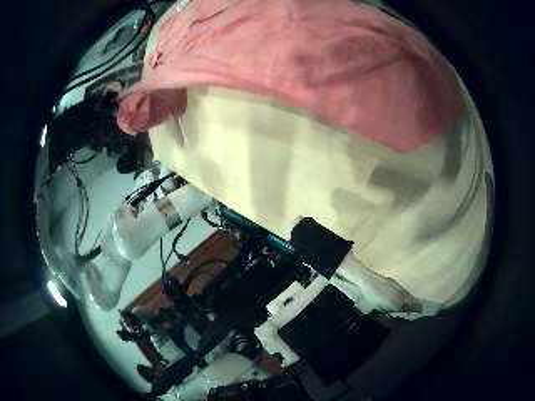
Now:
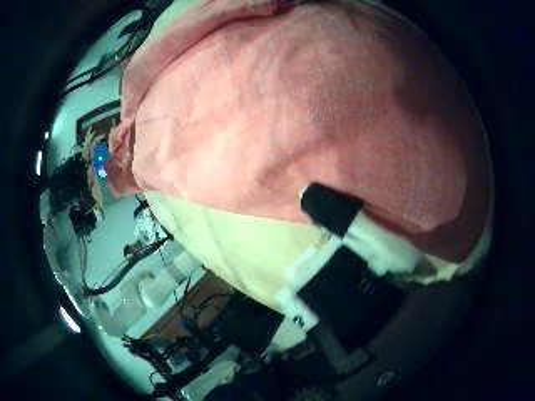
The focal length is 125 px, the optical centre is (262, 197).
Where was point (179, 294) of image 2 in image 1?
[172, 264]
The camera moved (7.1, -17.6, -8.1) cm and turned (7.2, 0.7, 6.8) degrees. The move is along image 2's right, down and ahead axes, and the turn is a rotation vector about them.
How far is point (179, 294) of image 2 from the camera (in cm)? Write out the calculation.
In image 1: (172, 264)
Lens distortion: too large to triangulate
Depth ≈ 113.8 cm
